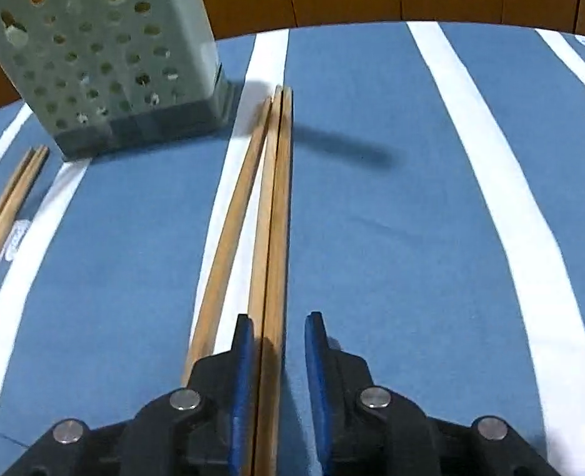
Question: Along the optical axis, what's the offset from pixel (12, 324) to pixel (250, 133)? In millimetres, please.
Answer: Roughly 58 millimeters farther from the camera.

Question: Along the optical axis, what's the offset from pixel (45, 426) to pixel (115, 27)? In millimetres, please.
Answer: Roughly 37 millimeters farther from the camera.

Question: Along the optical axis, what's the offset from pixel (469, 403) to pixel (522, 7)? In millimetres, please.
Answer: Roughly 976 millimeters farther from the camera.

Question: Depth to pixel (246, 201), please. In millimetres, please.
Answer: Close to 186 millimeters.

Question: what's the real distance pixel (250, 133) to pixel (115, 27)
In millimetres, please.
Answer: It's about 101 millimeters.

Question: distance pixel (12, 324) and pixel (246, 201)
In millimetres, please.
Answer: Estimated: 145 millimeters.

